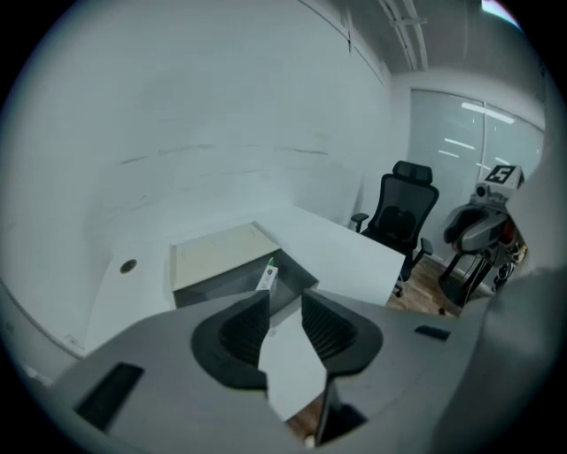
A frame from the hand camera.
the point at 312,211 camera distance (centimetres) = 85.5
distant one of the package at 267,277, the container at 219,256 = container
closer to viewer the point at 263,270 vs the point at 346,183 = point at 263,270
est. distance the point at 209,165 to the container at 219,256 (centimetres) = 35.1
